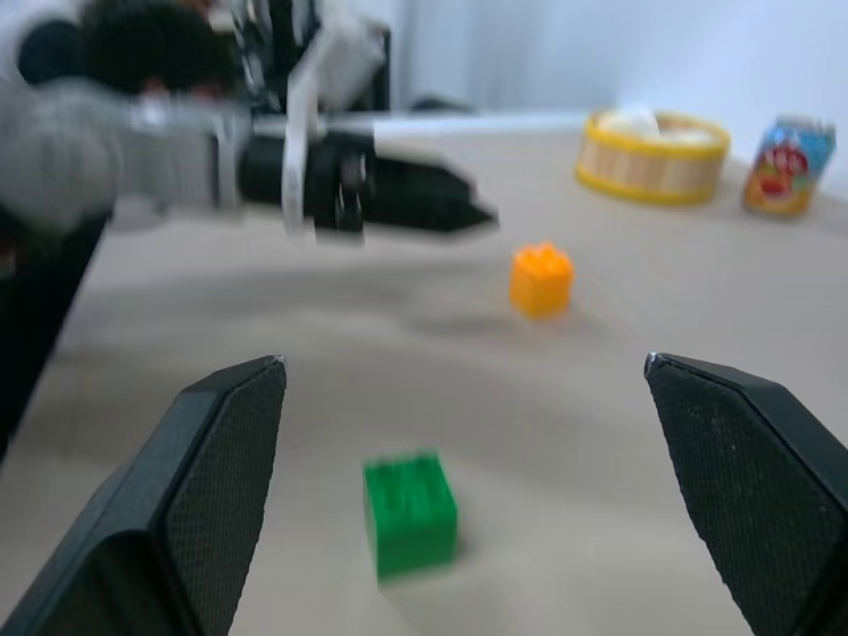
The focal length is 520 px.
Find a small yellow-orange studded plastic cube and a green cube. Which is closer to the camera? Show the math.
Small yellow-orange studded plastic cube: pixel (543, 270), depth: about 36.3 cm
Green cube: pixel (411, 506), depth: about 20.0 cm
Comparison: 20.0 < 36.3
Answer: green cube
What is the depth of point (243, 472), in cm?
7.8
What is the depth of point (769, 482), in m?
0.07
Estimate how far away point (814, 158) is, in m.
0.53
